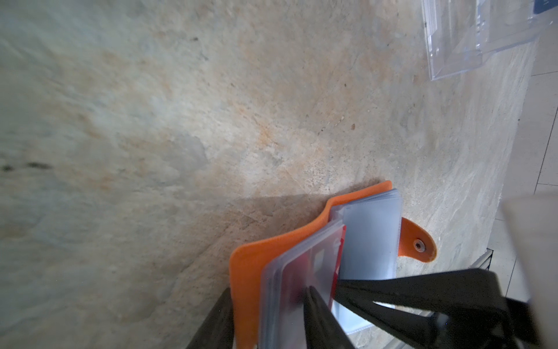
nearer of the surface at (434,336) and the surface at (130,238) = surface at (130,238)
distance camera to the surface at (237,264) (meters) = 0.079
the surface at (382,249)-to-surface at (442,206) depth gap (meters) = 0.112
